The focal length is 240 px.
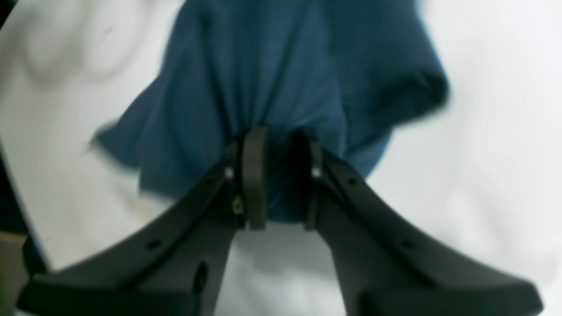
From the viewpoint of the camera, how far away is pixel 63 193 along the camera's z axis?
225 millimetres

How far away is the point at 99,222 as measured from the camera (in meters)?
0.210

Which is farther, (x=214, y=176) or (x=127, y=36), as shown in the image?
(x=127, y=36)

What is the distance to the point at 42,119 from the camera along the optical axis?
0.246 m

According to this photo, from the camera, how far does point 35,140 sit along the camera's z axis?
245 millimetres

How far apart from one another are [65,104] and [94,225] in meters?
0.129

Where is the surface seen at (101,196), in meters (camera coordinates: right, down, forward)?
(-0.161, 0.034, 0.213)

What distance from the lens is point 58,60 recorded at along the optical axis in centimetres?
25.2

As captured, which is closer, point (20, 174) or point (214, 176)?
point (214, 176)

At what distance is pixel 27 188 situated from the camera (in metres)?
0.239

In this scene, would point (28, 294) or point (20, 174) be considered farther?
point (20, 174)

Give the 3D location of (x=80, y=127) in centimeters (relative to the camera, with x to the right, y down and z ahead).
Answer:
(-19.3, -3.0, 22.9)

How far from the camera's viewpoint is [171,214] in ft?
0.223

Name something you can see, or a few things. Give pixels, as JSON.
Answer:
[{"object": "T-shirt", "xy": [272, 74]}]

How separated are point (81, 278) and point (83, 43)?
295mm

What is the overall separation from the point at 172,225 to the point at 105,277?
1.9 centimetres

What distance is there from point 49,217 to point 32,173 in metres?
0.053

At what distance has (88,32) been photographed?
0.245 m
